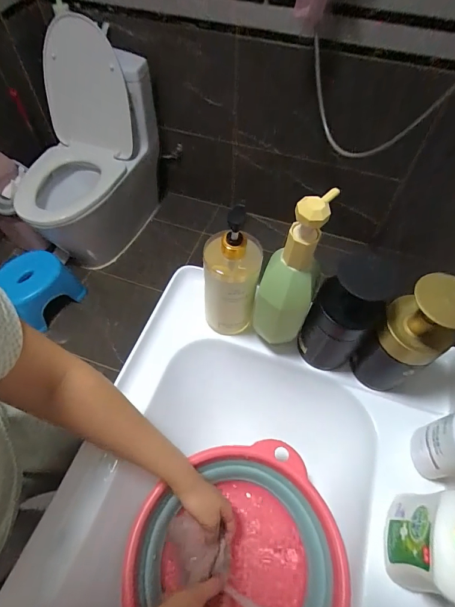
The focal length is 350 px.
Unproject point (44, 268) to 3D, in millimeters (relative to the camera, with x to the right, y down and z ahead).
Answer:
(-780, -149, 1473)

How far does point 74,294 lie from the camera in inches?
60.66

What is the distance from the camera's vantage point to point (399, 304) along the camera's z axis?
44.0 cm

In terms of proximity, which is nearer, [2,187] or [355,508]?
[355,508]

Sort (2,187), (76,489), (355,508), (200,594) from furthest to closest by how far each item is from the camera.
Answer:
1. (2,187)
2. (355,508)
3. (76,489)
4. (200,594)

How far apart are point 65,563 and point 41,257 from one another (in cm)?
130.1

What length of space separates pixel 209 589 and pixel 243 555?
0.097 m

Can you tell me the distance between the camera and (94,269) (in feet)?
5.473

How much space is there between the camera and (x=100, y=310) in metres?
1.724

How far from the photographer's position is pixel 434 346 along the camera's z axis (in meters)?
0.405

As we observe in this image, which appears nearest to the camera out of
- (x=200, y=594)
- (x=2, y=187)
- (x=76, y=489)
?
(x=200, y=594)

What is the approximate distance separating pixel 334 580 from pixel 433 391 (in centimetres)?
29.7

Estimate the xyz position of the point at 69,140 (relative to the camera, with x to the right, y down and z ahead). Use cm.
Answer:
(-71.4, -73.8, 156.2)

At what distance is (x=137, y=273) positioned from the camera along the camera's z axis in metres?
1.698

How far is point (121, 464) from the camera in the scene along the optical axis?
1.658 ft

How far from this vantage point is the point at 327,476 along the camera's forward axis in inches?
22.41

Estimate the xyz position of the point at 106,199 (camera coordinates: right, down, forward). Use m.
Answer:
(-0.566, -0.488, 1.612)

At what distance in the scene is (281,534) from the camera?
20.45 inches

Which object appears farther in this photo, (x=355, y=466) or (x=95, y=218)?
(x=95, y=218)

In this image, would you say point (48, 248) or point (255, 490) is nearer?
point (255, 490)

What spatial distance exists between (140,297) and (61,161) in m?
0.707

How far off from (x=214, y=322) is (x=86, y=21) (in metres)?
1.410

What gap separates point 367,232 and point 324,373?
0.355 m
